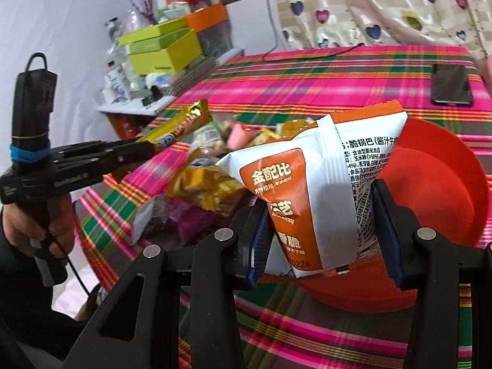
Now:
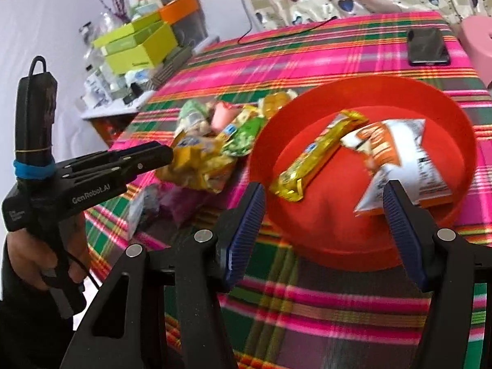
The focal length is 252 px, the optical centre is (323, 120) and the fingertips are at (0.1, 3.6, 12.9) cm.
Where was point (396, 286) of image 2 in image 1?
[393, 330]
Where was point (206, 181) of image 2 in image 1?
[216, 204]
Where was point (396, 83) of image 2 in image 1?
[415, 125]
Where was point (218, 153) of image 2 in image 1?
[230, 177]
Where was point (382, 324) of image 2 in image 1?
[375, 364]
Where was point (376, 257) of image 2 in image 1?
[375, 301]
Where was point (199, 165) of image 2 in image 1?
[211, 187]
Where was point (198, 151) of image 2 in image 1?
[211, 173]
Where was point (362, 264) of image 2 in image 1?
[360, 306]
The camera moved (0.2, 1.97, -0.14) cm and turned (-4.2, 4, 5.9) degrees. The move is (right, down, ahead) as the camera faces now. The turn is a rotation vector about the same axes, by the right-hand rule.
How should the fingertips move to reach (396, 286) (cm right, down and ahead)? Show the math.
Same point in image 1: (393, 330)
Lens distortion: too large to triangulate
Depth ≈ 16.2 cm
Right of the camera ≈ 5.8 cm
Down from the camera ≈ 13.2 cm
Offset = (right, down, depth) - fingertips = (5.8, 13.2, 16.2) - (0.1, 3.6, 12.9) = (5.7, 9.6, 3.3) cm
If I closed now, would that point be between the fingertips? no
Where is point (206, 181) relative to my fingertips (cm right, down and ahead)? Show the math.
Same point in image 1: (216, 204)
Lens distortion: too large to triangulate
Depth ≈ 24.7 cm
Right of the camera ≈ -12.6 cm
Down from the camera ≈ 6.6 cm
Offset = (right, down, depth) - fingertips = (-12.6, 6.6, 24.7) - (0.1, 3.6, 12.9) = (-12.7, 3.0, 11.8) cm
If I closed now, would that point be between the fingertips? no
